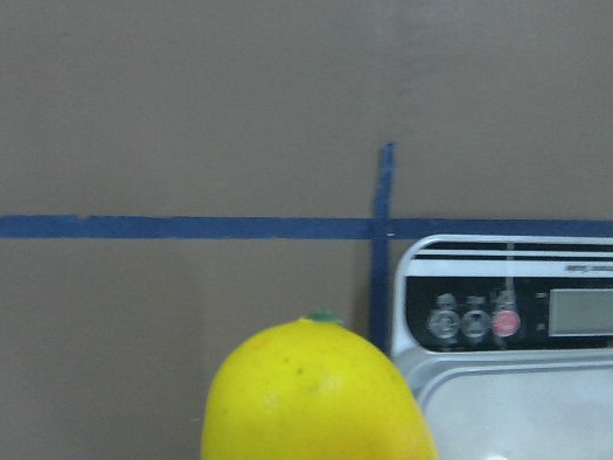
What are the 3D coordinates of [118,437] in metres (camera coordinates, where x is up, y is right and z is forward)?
(-0.089, -0.081, 0.227)

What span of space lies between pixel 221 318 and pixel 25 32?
147 mm

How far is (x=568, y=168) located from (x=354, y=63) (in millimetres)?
122

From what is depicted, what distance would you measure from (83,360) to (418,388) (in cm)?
14.2

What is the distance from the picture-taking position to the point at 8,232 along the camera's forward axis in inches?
8.66

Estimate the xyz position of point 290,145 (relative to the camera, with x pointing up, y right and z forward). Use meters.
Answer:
(0.039, -0.008, 0.248)

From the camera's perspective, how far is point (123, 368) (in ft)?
0.750

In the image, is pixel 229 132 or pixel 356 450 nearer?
pixel 356 450

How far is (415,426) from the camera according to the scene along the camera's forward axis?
160mm

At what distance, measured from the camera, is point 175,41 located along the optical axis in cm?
23.8

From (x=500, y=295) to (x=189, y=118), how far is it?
16.1 centimetres

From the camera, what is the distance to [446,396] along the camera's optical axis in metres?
0.225

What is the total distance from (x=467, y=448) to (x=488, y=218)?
10.8 centimetres

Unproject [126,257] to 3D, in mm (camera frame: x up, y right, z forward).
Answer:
(-12, -77, 230)

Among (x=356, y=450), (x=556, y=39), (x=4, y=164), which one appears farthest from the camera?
(x=556, y=39)

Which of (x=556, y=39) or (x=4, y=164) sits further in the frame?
(x=556, y=39)

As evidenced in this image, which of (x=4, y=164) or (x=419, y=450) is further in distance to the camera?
(x=4, y=164)

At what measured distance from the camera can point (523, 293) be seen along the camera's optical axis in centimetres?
25.3

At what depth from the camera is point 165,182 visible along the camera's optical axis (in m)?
0.235

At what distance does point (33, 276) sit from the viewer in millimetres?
221

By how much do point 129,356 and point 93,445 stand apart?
4.0cm

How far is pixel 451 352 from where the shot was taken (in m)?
0.242

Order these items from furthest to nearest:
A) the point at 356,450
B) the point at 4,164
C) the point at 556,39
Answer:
1. the point at 556,39
2. the point at 4,164
3. the point at 356,450
